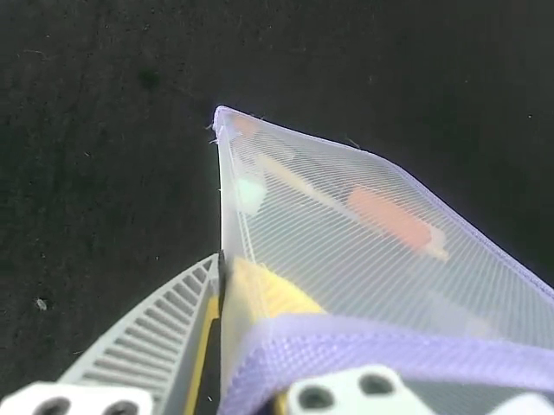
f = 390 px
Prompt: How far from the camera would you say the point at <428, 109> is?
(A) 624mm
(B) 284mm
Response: (B)

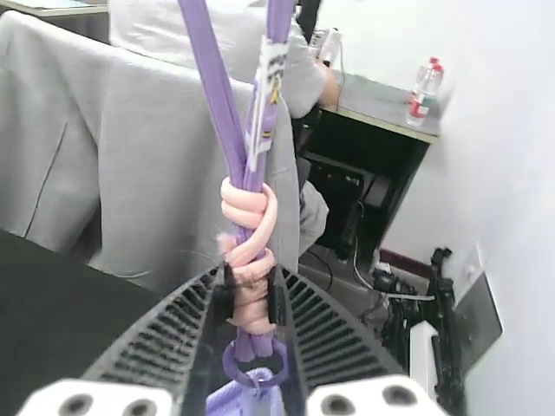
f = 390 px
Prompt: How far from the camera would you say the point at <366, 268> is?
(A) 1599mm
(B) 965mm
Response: (A)

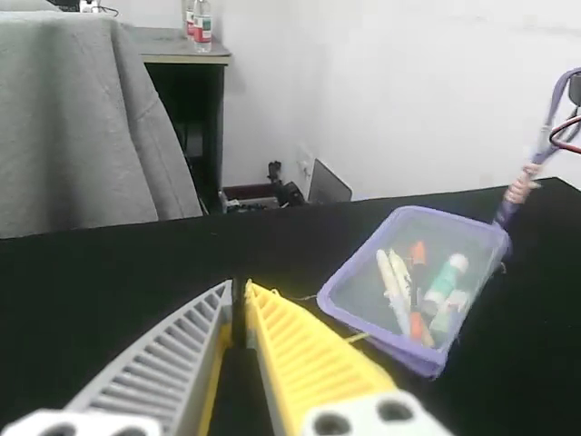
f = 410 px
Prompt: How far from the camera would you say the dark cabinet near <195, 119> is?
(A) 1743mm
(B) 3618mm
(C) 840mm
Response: (A)

